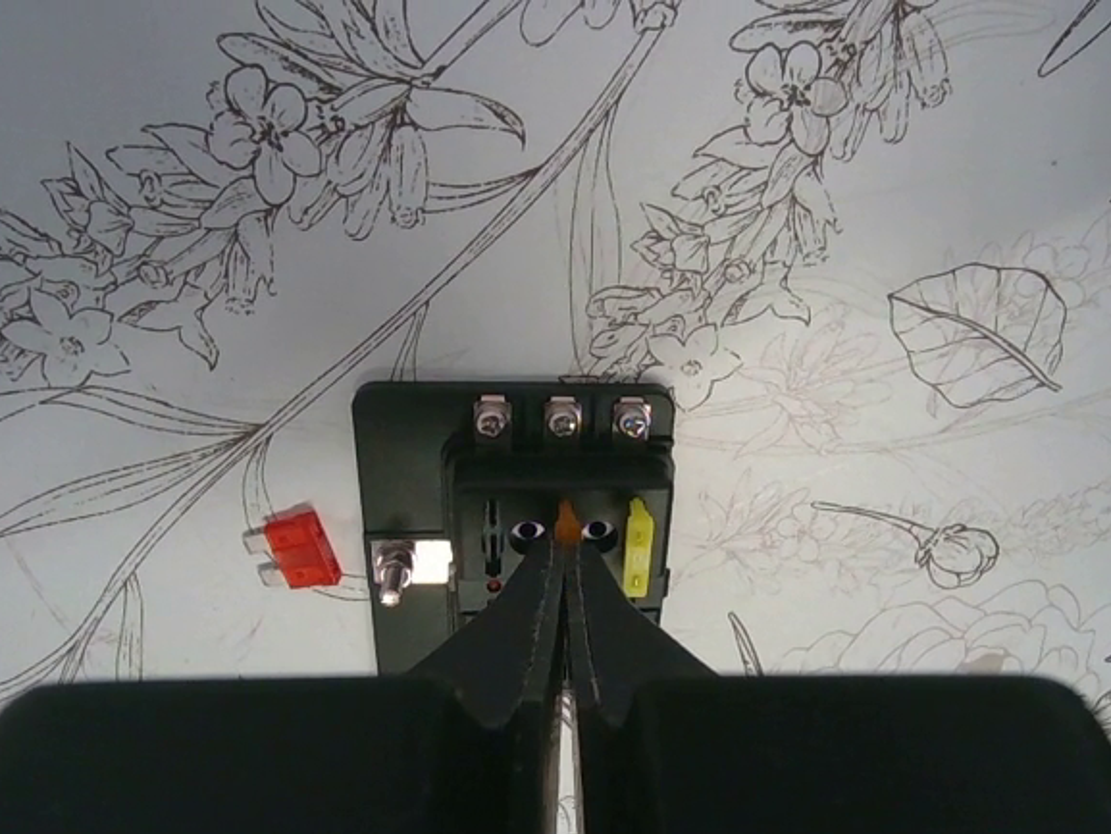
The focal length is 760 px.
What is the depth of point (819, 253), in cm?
16.0
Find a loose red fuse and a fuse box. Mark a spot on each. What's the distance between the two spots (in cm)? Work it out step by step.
Loose red fuse: at (305, 549), depth ≈ 17.9 cm
Fuse box: at (413, 449), depth ≈ 16.6 cm
Difference across the image ≈ 3.7 cm
Depth difference = 17.9 − 16.6 = 1.3 cm
Distance = √(difference across the image² + depth difference²) = √(3.7² + 1.3²) = 3.9 cm
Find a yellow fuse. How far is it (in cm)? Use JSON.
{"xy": [640, 546], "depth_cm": 16.0}
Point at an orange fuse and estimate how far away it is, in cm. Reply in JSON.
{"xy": [568, 522], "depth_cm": 15.6}
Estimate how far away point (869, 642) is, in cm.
20.8
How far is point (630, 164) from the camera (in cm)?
15.0
